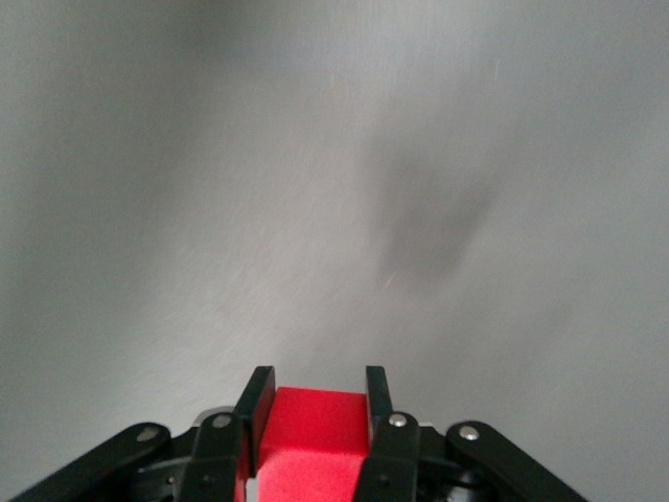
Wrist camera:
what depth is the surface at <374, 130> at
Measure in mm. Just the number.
227

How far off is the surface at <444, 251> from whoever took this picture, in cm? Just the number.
24.1

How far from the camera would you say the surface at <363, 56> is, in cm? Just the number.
21.8

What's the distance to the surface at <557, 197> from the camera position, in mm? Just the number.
229

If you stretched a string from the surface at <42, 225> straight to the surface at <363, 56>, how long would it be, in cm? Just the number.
22.3

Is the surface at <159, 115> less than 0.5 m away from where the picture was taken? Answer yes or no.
Yes.

